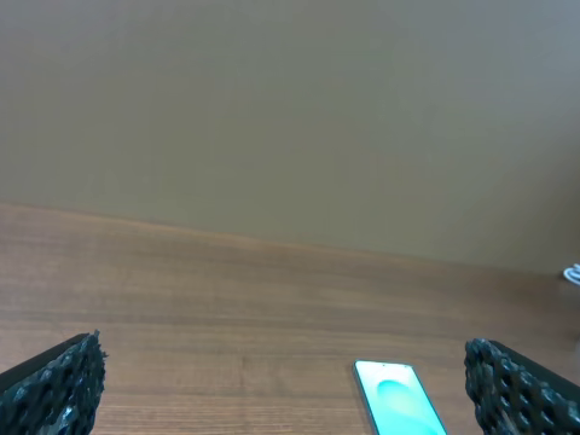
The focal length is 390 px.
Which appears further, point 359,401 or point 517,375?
point 359,401

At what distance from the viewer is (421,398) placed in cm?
38.8

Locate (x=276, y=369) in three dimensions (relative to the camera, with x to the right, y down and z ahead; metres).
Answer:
(-0.014, 0.152, 0.393)

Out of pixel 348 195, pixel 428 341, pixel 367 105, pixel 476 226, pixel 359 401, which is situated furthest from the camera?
pixel 476 226

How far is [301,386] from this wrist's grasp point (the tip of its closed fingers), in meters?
0.313

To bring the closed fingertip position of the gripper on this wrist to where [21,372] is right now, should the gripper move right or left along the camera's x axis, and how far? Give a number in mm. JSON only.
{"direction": "left", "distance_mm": 49}

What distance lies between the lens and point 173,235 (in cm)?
60.5

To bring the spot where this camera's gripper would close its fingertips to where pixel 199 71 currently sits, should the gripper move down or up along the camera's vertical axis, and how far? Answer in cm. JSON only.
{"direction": "up", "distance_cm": 23.9}

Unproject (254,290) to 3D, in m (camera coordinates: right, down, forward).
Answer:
(-0.047, 0.096, 0.515)

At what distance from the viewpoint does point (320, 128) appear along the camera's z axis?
614 mm

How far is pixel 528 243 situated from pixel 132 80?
0.781 metres

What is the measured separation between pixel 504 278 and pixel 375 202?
31.0 centimetres

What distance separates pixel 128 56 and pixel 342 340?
0.463m

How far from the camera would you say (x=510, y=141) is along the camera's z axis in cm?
68.2

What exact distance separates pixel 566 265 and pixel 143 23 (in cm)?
92.1

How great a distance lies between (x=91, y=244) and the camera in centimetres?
52.6

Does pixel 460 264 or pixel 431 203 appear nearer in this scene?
pixel 431 203

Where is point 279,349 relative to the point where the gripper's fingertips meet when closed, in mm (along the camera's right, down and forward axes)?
(-11, 108, 326)

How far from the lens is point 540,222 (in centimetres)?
77.0

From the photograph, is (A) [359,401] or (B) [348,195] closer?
(A) [359,401]

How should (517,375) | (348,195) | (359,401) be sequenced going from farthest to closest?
1. (348,195)
2. (359,401)
3. (517,375)

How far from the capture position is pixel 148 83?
54.6cm

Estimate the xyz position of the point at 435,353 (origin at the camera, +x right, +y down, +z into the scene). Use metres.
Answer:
(0.179, 0.168, 0.479)

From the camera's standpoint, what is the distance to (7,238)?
494mm

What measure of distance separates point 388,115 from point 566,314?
464 mm

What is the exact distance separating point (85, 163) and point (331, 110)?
1.233 feet

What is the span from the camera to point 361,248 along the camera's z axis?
71.7 centimetres
